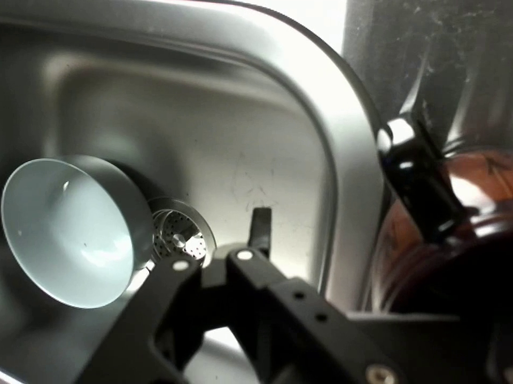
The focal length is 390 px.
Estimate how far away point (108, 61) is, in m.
0.413
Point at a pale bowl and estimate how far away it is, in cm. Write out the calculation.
Pixel: (63, 230)
Endpoints: (30, 279), (118, 168)
Size in pixels = √((118 - 30)² + (279 - 168)²) = 142 px
Physical size ≈ 17.5 cm
Depth = focal length × physical size / size in pixels = 390 × 17.5 / 142 = 48.1 cm
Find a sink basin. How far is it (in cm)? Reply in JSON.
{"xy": [303, 80], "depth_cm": 20.7}
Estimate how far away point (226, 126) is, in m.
0.400
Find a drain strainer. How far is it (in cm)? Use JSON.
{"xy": [178, 237], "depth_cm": 46.3}
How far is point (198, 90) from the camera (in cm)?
39.8
